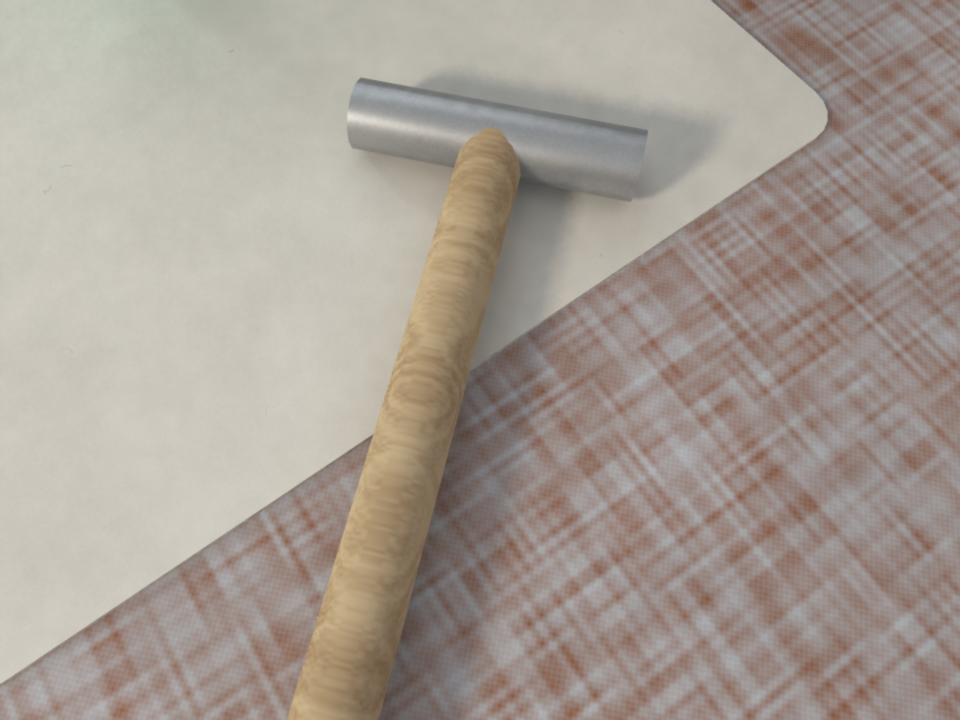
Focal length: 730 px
Range to point column 338, row 560?
214 millimeters
Point column 436, row 123 and point column 369, row 489: which of them is farther from the lens?
Point column 436, row 123
depth from camera for the hammer at column 435, row 354
233 millimeters
